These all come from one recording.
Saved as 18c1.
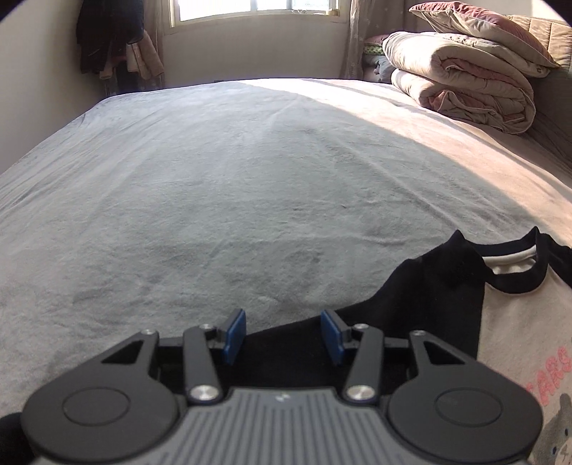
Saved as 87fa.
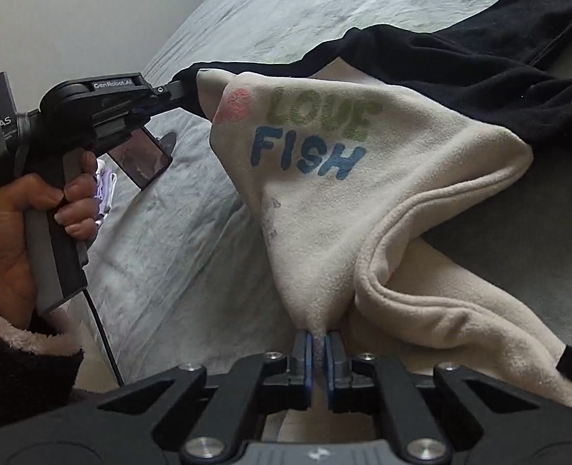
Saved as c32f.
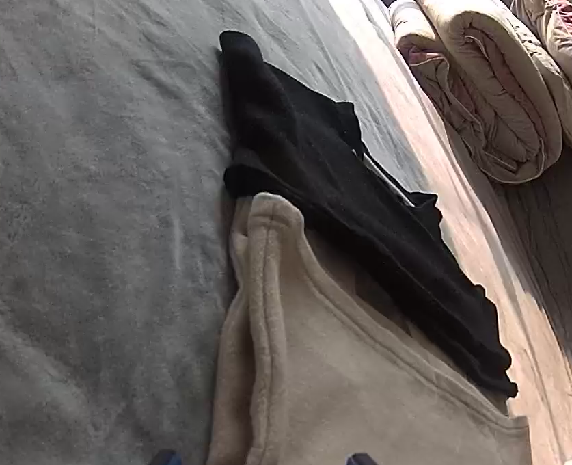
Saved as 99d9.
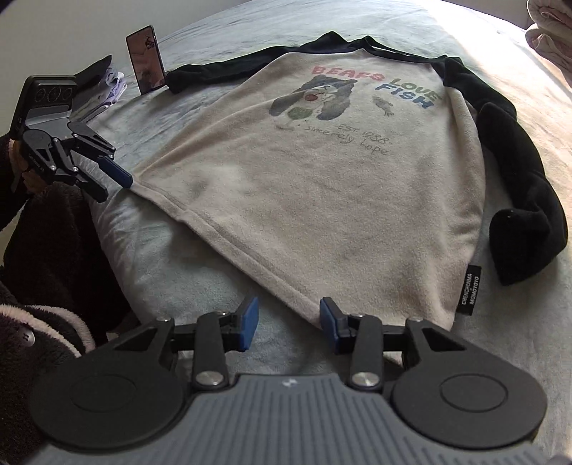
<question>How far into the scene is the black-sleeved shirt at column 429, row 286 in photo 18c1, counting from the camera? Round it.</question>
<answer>Close to 7 inches.</answer>
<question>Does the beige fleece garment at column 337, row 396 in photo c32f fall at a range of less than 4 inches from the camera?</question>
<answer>No.</answer>
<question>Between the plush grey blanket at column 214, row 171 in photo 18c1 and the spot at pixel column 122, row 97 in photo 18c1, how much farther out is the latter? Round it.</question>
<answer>27 inches.</answer>
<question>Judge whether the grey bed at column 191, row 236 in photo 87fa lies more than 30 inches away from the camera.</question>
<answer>No.</answer>
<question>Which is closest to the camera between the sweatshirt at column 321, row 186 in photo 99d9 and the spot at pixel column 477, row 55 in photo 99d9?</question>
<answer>The sweatshirt at column 321, row 186 in photo 99d9 is nearer.</answer>
